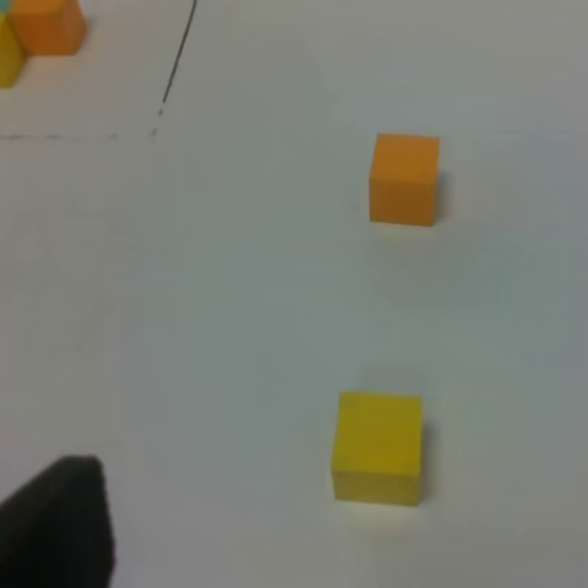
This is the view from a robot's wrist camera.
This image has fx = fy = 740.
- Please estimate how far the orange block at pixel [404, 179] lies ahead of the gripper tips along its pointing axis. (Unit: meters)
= 0.264
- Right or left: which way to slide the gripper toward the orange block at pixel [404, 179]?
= right
